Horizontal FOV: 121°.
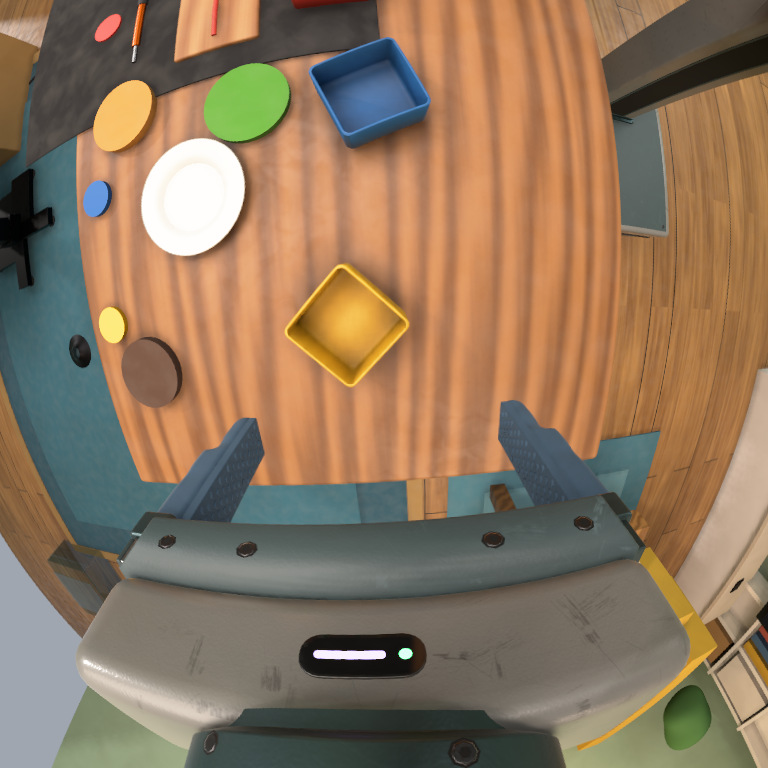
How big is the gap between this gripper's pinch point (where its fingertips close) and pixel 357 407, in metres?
0.26

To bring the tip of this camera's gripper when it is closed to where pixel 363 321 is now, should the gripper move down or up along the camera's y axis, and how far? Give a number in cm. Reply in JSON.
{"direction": "up", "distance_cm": 8.8}

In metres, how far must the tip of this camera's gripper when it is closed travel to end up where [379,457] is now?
0.30

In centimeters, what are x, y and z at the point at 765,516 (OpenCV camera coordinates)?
(203.7, 70.7, 106.4)

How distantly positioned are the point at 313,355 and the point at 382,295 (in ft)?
0.29

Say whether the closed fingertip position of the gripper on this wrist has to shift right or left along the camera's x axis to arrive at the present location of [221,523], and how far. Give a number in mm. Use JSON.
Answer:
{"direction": "left", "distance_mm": 35}

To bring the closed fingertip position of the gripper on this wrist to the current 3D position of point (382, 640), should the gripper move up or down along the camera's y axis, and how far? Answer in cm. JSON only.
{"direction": "down", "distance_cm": 1.8}

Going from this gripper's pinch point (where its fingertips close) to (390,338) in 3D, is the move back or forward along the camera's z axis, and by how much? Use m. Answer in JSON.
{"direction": "forward", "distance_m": 0.200}

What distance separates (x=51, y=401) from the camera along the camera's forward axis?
3.927 feet

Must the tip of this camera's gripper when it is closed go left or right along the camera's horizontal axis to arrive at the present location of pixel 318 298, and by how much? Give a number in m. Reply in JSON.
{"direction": "left", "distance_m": 0.067}

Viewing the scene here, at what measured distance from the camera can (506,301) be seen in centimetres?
38.1

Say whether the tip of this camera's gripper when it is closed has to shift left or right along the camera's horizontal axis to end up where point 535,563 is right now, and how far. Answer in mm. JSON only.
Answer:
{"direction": "right", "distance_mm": 31}

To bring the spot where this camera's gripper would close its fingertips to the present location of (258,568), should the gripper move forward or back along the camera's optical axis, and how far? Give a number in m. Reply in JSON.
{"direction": "back", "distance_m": 0.101}

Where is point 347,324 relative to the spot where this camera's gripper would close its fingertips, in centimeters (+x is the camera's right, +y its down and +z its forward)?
(-3.7, -8.5, 22.4)

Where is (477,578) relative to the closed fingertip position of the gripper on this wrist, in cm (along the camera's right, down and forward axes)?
(1.9, 1.4, -10.6)

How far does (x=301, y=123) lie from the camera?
309 mm

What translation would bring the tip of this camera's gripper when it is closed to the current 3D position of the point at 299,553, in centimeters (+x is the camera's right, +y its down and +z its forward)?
(-1.4, 1.3, -9.7)

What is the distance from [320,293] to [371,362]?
0.09 m

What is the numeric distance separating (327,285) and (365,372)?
102 millimetres

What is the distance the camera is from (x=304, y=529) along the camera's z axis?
0.07 meters
